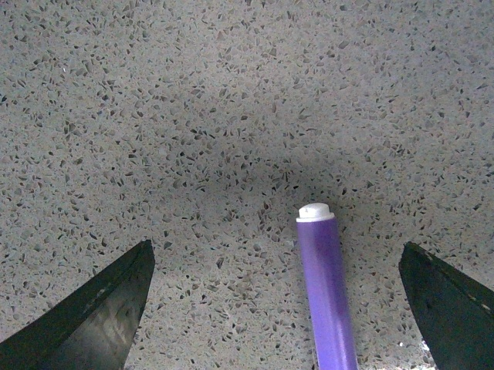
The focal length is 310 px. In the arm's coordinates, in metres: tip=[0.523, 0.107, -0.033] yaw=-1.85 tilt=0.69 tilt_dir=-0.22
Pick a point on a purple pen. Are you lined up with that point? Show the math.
Purple pen: pixel (316, 223)
Where the gripper would land if lowered vertically: (270, 251)
Gap right in the picture ≈ 0.017 m
Gap up in the picture ≈ 0.011 m
Picture right, in the arm's axes = (cos(yaw), sin(yaw)) = (cos(-1.85), sin(-1.85)) = (-0.276, -0.961)
Picture up, in the arm's axes = (-sin(yaw), cos(yaw)) = (0.961, -0.276)
Move = gap right × picture right + gap up × picture up = 0.017 × (-0.276, -0.961) + 0.011 × (0.961, -0.276) = (0.006, -0.019) m
Goal = tip + move = (0.523, 0.107) + (0.006, -0.019) = (0.529, 0.088) m
Length of the move = √(0.006² + (-0.019)²) = 0.01992 m
Lined up (within 0.02 m)? 0.01992 < 0.02, so yes
